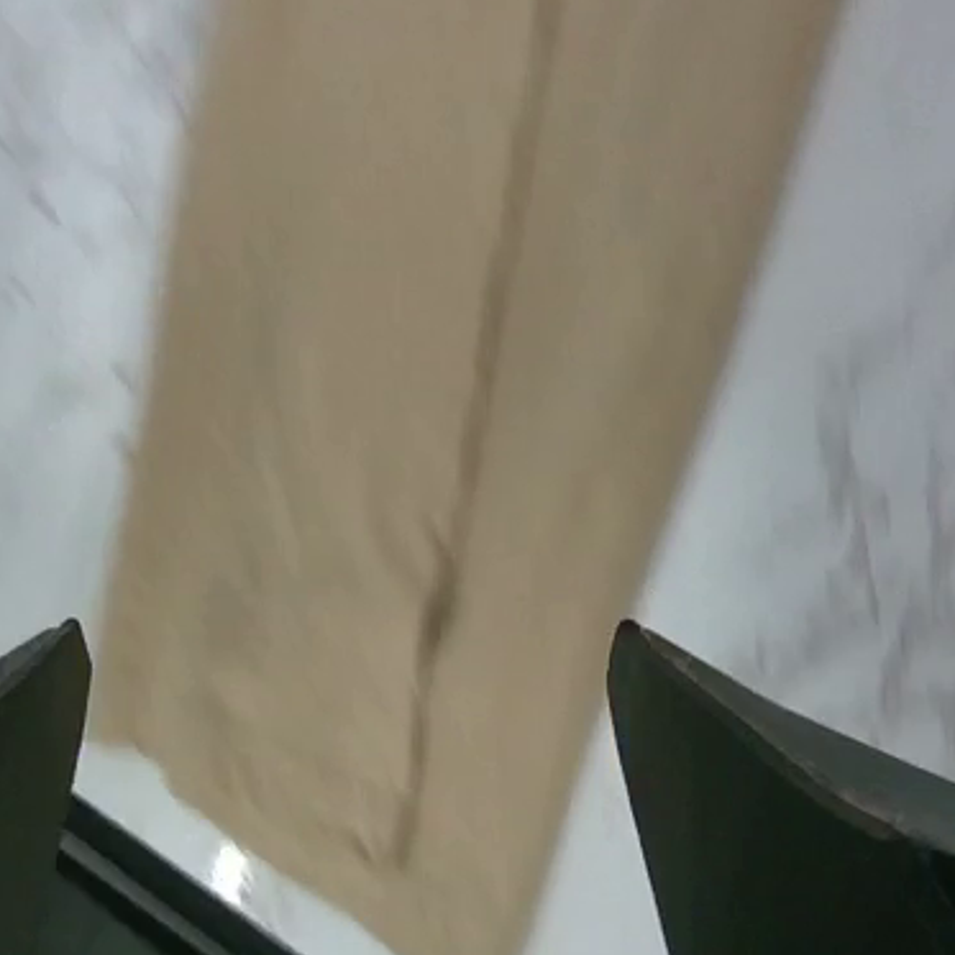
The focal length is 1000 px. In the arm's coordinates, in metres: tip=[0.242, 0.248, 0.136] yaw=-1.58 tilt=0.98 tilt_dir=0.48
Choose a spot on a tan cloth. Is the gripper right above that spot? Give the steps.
Tan cloth: at (497, 126)
Going straight down, the gripper lands at: (626, 579)
Gap right in the image ≈ -0.033 m
Gap up in the image ≈ 0.116 m
Image right, in the arm's axes = (cos(yaw), sin(yaw)) = (cos(-1.58), sin(-1.58)) = (-0.009, -1.000)
Image up, in the arm's axes = (-sin(yaw), cos(yaw)) = (1.000, -0.009)
Move = gap right × image right + gap up × image up = -0.033 × (-0.009, -1.000) + 0.116 × (1.000, -0.009) = (0.116, 0.032) m
Goal = tip + move = (0.242, 0.248) + (0.116, 0.032) = (0.358, 0.280) m
Length of the move = √(0.116² + 0.032²) = 0.120 m
Lined up (within 0.02 m)? 0.120 ≥ 0.02, so no
